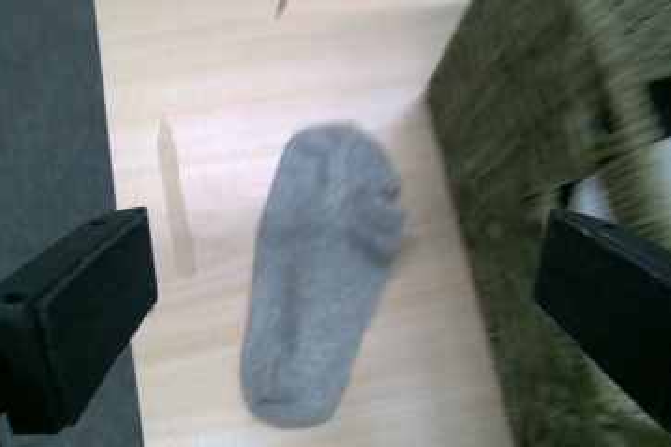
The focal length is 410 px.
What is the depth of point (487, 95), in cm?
17.1
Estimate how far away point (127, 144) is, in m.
0.222
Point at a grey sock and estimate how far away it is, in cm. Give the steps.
Position in the image: (328, 246)
Edges: (268, 420), (363, 135)
Span in the image = √((363 - 268)² + (420 - 135)²) = 300 px
True span ≈ 15.7 cm
Distance = focal length × true span / span in the image = 410 × 15.7 / 300 = 21.5 cm
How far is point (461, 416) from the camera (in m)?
0.200
